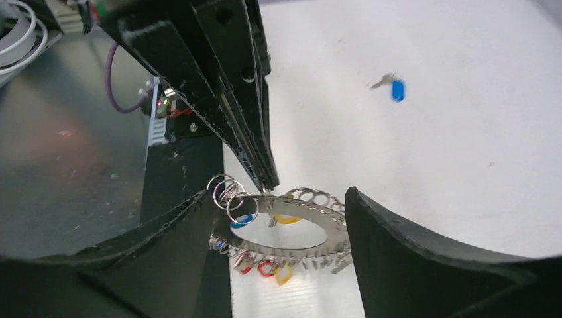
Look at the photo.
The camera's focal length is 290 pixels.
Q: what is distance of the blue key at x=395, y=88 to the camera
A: 510mm
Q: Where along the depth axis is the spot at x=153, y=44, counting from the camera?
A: 122mm
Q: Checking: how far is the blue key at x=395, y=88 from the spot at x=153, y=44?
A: 474mm
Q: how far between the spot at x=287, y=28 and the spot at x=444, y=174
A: 430mm
